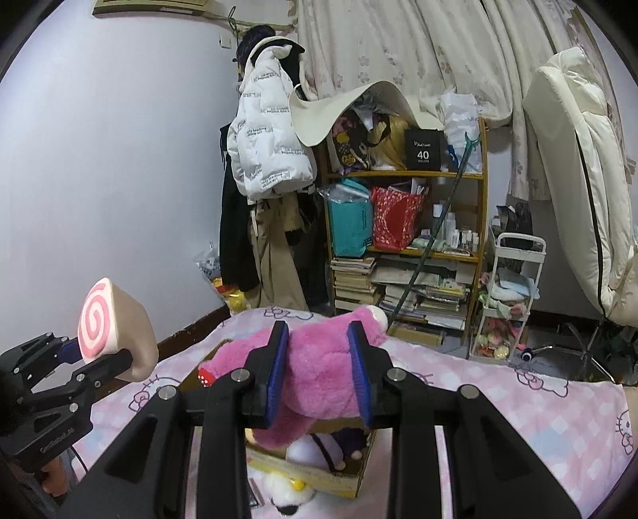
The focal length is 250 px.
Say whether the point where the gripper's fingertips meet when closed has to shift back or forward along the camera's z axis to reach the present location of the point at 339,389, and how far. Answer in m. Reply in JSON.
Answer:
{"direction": "back", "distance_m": 0.037}

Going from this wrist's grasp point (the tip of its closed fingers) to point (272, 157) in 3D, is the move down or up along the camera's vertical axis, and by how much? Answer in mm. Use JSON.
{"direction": "up", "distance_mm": 399}

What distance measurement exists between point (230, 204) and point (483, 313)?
1149 mm

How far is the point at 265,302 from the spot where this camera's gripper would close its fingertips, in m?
1.167

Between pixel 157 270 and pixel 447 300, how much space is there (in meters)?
1.355

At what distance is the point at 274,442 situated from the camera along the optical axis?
9.9cm

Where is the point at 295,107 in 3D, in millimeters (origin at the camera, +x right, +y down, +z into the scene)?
(-91, -652, 870)

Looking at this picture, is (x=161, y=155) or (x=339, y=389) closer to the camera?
(x=339, y=389)

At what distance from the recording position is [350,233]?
40.22 inches

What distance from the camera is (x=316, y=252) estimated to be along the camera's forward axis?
127.2cm

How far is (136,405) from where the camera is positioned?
330 mm

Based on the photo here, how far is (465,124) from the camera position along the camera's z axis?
2.219 ft

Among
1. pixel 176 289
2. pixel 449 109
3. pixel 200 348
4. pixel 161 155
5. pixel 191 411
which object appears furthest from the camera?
pixel 176 289

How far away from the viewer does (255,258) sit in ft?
3.814

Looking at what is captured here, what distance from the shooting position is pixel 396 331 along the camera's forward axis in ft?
3.655

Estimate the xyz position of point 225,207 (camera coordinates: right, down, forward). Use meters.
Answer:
(-0.430, -0.271, 1.072)

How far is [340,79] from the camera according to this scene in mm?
1001

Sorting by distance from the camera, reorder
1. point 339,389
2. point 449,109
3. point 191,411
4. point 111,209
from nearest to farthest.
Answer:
point 191,411
point 339,389
point 449,109
point 111,209

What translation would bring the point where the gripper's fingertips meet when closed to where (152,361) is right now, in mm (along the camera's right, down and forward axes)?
(-128, 37, 18)

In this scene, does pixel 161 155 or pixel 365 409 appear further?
pixel 161 155

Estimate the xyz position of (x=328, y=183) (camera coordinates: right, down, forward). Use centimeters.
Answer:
(4.9, -35.6, 102.9)

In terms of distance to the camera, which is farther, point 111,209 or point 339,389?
point 111,209

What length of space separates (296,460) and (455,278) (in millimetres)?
1000

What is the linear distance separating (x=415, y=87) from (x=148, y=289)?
1661mm

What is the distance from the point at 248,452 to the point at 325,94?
1.371 meters

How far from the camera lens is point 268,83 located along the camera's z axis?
806 mm

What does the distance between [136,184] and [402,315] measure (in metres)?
1.384
